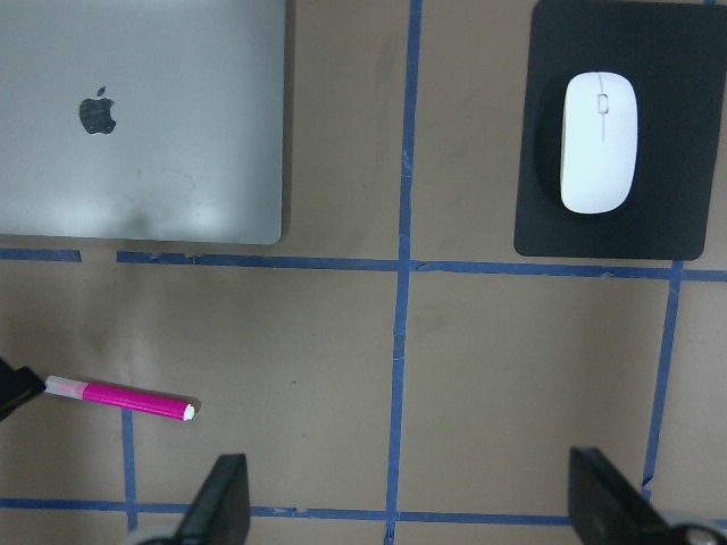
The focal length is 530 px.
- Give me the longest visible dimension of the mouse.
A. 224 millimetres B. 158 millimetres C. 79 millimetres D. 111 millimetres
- D. 111 millimetres
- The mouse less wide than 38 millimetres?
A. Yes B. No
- B. No
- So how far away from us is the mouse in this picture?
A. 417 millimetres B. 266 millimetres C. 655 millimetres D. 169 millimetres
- A. 417 millimetres
